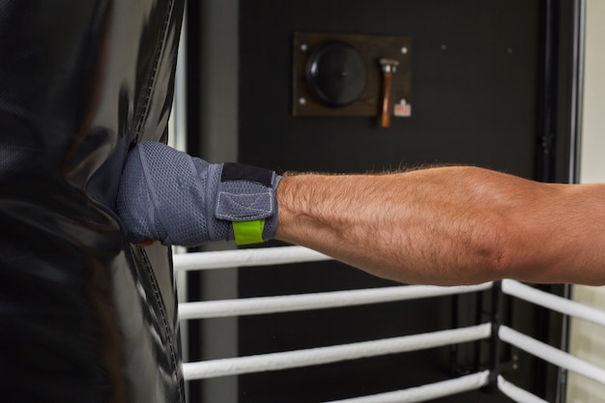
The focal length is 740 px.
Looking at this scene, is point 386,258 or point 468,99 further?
point 468,99

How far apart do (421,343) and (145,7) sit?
155 cm

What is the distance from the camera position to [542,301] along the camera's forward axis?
7.27ft

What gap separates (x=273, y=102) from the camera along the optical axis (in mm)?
2182

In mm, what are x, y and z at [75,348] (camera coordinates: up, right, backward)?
(-159, -246, -806)

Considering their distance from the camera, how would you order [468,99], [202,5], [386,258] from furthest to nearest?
[468,99] → [202,5] → [386,258]

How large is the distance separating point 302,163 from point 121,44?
1470 mm

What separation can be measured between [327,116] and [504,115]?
2.19 feet

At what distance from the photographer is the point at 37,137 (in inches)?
28.8

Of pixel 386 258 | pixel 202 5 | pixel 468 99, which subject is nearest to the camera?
pixel 386 258

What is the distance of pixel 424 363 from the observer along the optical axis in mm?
2494

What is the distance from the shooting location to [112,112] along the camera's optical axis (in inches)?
31.4

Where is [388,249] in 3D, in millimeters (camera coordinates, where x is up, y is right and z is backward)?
(-59, 105, -908)

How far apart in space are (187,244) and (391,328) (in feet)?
5.37

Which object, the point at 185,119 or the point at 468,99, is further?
the point at 468,99

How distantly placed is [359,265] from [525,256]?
206 millimetres

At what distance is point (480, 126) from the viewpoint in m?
2.50

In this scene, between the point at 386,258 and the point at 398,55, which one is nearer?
the point at 386,258

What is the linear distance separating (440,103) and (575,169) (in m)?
0.56

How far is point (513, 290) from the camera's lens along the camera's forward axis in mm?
2348

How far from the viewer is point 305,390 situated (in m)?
2.33

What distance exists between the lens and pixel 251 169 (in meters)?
0.92

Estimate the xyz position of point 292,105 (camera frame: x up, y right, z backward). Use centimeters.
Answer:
(28, -3, -220)
